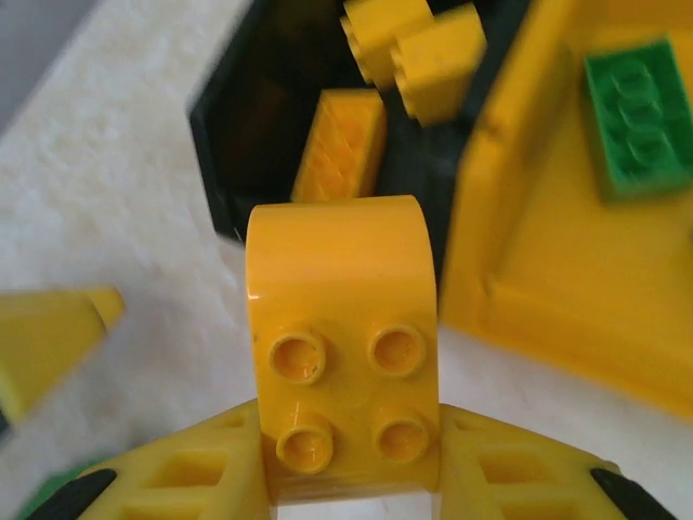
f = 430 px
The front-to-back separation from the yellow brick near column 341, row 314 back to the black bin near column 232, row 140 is 117 mm.
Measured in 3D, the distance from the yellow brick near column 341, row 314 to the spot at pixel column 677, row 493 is 157 mm.
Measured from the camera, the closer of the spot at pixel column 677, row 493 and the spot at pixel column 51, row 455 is the spot at pixel column 677, row 493.
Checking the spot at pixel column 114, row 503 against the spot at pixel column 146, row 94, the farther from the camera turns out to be the spot at pixel column 146, row 94.
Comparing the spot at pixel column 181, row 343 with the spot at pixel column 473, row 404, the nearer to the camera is the spot at pixel column 473, row 404.
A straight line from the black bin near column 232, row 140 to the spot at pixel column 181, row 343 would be 120 mm long.
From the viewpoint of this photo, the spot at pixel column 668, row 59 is 169 mm away.
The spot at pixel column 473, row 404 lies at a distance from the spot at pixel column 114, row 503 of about 153 mm.
